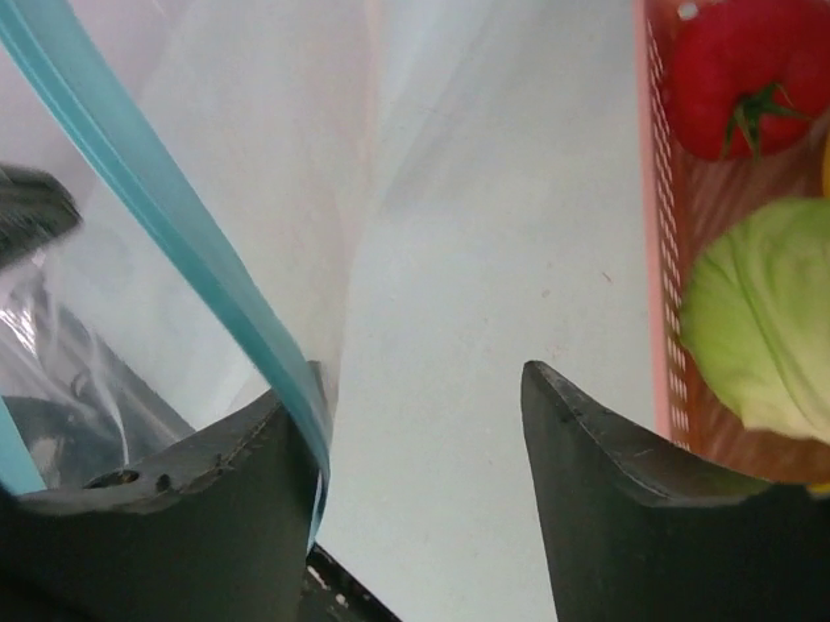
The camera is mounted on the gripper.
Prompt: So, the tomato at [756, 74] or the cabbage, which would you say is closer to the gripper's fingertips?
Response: the cabbage

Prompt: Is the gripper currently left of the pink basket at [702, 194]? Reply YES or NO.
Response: YES

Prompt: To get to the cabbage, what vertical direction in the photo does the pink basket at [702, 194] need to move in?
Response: down

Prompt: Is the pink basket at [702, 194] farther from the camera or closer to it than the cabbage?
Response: farther

